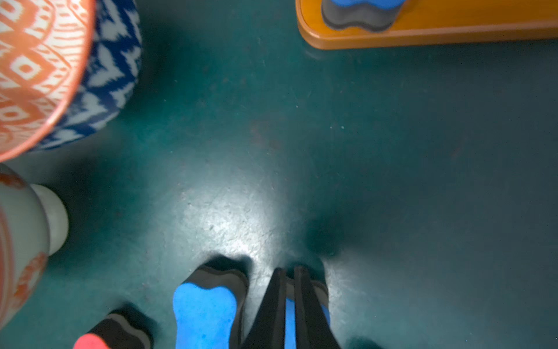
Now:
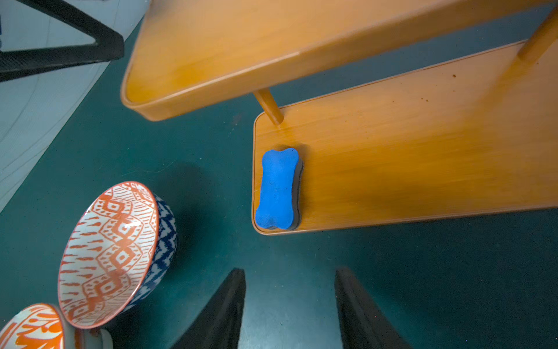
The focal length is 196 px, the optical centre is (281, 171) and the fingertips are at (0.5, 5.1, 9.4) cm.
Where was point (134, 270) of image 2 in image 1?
[62, 95]
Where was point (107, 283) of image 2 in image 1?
[8, 107]
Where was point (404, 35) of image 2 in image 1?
out of view
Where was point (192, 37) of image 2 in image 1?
out of view
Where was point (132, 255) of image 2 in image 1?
[49, 68]
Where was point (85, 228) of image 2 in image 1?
out of view
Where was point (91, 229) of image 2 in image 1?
out of view
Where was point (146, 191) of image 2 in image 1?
out of view
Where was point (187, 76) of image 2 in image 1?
out of view
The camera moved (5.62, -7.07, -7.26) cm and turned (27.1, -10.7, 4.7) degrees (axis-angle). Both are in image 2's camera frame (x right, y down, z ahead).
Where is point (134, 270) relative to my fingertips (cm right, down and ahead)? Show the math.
Same point in image 1: (62, 95)
Lens distortion: small, but non-square pixels can throw off triangulation
Estimated depth ≈ 21.0 cm
Right of the camera ≈ -15.8 cm
Down from the camera ≈ 10.0 cm
Offset = (right, down, depth) − fingertips = (-15.8, 10.0, 21.0) − (0.5, 5.1, 9.4) = (-16.3, 4.9, 11.6) cm
Would closing now pinch that exact spot? no
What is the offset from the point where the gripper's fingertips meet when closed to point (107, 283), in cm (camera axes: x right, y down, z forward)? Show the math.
Same point in image 1: (8, 107)
Lens distortion: small, but non-square pixels can throw off triangulation
Estimated depth ≈ 20.0 cm
Right of the camera ≈ -17.8 cm
Down from the camera ≈ 10.7 cm
Offset = (right, down, depth) − fingertips = (-17.8, 10.7, 20.0) − (0.5, 5.1, 9.4) = (-18.3, 5.6, 10.6) cm
Would closing now pinch that exact spot? no
